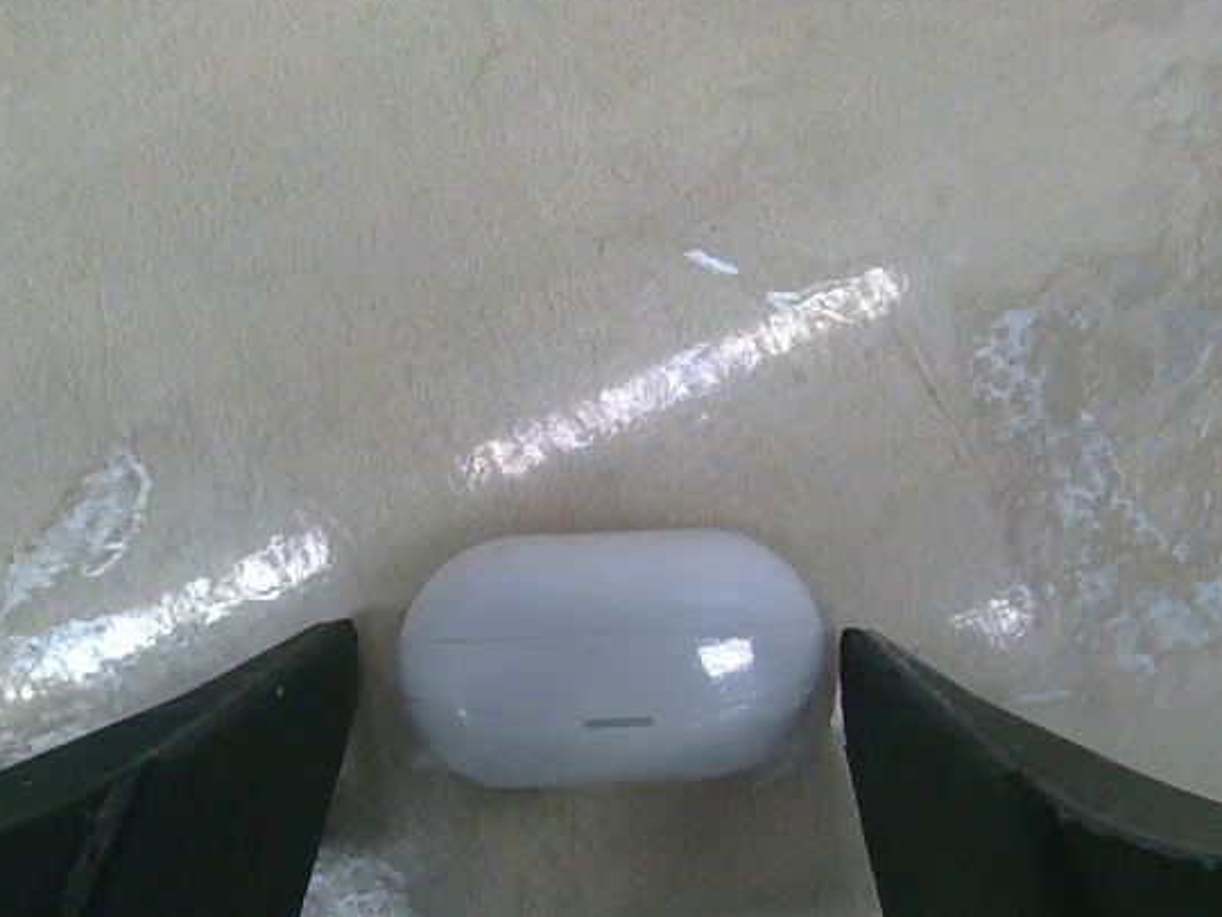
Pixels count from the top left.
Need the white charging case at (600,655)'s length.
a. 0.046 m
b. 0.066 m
b
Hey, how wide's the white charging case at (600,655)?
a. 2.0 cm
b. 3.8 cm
b
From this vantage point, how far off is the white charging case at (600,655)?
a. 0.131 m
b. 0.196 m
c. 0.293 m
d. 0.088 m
a
